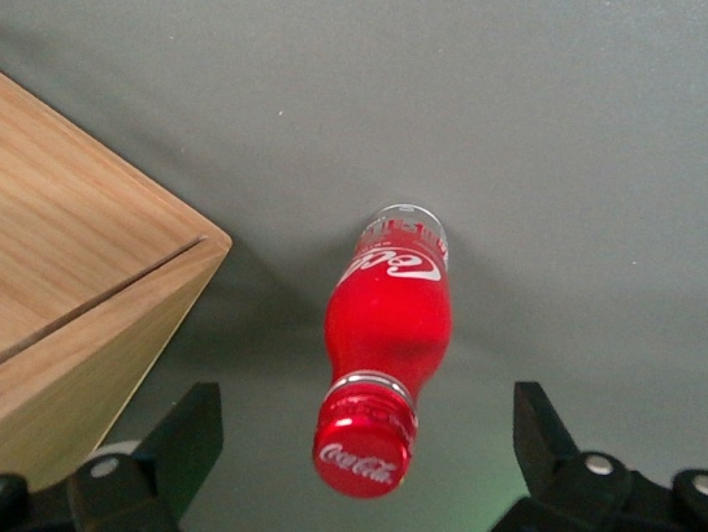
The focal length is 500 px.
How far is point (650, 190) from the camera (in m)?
0.290
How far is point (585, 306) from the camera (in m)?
0.311
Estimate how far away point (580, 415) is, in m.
0.331
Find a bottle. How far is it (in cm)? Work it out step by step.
Pixel: (389, 310)
Edge pixels: (326, 345), (443, 356)
Size in the image = sqrt((443 - 326)^2 + (356 - 345)^2) = 118 px
True size: about 4.3 cm
Depth = focal length * true size / size in the image = 500 * 4.3 / 118 = 18.2 cm
